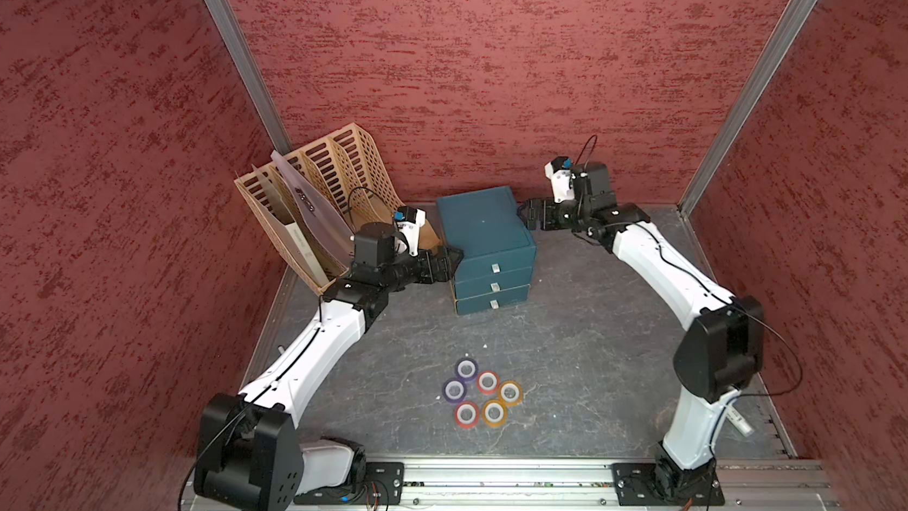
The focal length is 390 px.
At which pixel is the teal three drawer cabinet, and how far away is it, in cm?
(494, 270), 85.0 cm
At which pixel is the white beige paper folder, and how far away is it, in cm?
(287, 218), 78.6 cm
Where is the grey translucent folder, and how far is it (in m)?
(335, 235), 1.148 m
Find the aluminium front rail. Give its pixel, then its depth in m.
(480, 487), 0.768 m
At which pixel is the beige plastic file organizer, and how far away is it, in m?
(313, 206), 1.071 m
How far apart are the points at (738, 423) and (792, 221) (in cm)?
44.7
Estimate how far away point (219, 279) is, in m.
0.848
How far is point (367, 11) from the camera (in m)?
0.830
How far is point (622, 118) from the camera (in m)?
1.034
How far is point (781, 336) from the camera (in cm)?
88.2
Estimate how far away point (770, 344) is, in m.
0.922
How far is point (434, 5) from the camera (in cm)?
81.7
